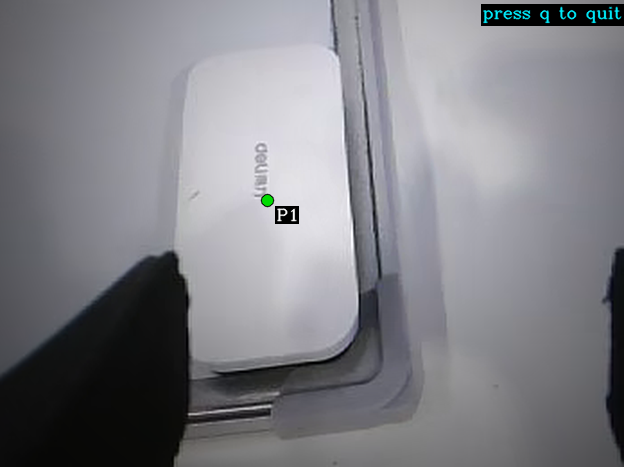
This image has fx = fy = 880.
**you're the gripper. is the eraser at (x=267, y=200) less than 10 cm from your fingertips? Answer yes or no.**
no

